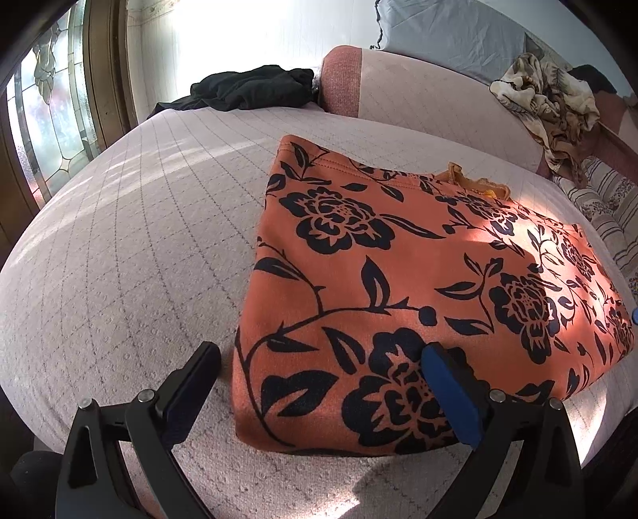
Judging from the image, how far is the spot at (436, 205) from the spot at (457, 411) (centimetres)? 17.9 centimeters.
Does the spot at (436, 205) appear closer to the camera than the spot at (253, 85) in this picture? Yes.
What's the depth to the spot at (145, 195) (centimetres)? 21.5 centimeters.
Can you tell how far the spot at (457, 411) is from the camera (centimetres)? 6.7 centimeters.
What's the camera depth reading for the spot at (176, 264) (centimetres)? 15.3 centimeters.
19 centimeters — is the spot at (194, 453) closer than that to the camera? Yes.
